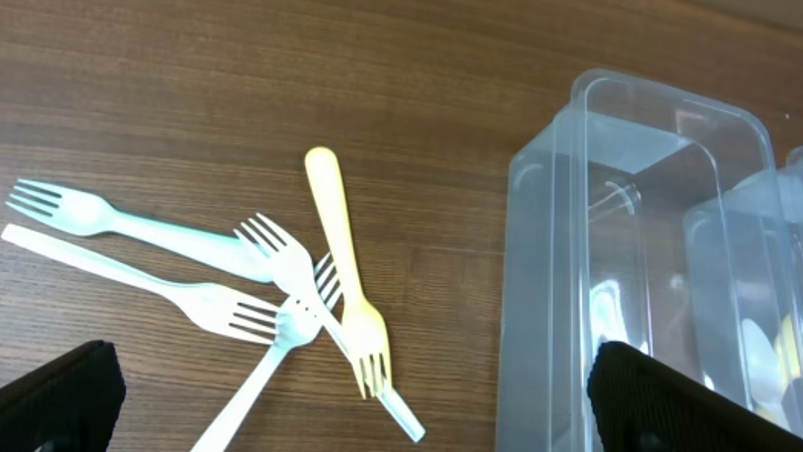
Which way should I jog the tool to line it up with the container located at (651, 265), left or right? Right
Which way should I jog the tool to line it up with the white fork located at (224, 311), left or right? Left
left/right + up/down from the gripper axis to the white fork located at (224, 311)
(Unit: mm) 79 mm to the left / 121 mm down
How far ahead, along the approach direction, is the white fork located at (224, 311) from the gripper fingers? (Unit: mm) Around 160 mm
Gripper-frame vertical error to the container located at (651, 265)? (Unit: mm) 141 mm down
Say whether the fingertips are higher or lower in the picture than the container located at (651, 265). Lower
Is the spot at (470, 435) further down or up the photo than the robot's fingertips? Down
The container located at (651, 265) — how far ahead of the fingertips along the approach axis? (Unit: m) Around 0.236 m
